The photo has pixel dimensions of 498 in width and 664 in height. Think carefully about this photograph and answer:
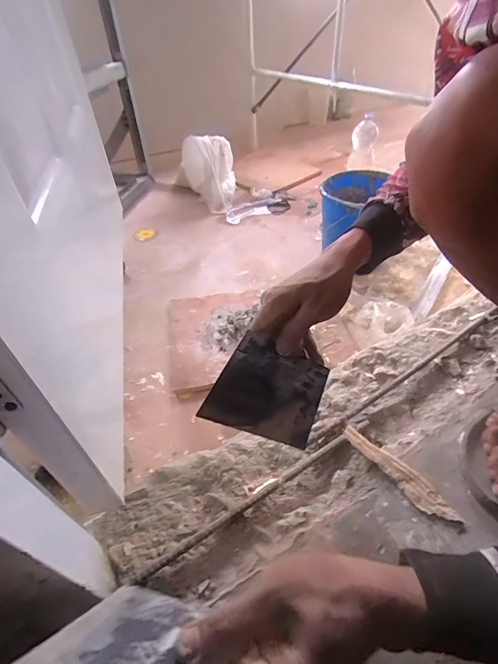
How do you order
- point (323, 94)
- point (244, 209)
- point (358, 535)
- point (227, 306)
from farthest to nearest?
point (323, 94)
point (244, 209)
point (227, 306)
point (358, 535)

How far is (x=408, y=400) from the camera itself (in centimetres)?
51.2

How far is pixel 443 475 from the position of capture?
1.392 feet

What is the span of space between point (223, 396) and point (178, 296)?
2.656ft

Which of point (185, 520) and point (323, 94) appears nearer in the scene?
point (185, 520)

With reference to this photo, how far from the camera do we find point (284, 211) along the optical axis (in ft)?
5.100

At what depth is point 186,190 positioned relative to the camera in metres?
1.756

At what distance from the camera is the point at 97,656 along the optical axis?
190 mm

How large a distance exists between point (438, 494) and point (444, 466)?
0.039 m

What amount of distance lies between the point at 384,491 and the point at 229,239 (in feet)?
3.750

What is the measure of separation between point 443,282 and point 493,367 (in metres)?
0.668

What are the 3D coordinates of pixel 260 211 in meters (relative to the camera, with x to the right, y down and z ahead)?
(0.050, -0.529, 1.571)

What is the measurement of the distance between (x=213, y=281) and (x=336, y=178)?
1.713 ft

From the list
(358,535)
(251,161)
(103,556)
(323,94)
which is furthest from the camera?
(323,94)

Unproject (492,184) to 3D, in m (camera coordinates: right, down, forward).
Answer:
(0.174, -0.106, 0.259)

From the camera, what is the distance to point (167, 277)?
121.6cm

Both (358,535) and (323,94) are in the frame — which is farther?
(323,94)

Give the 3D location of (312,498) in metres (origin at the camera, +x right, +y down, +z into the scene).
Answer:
(0.075, 0.198, 0.426)

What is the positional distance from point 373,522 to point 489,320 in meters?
0.414

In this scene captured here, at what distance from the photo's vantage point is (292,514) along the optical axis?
40.3cm

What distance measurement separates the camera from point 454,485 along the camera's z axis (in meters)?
0.415

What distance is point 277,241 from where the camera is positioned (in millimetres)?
1354

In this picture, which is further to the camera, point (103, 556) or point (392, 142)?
point (392, 142)
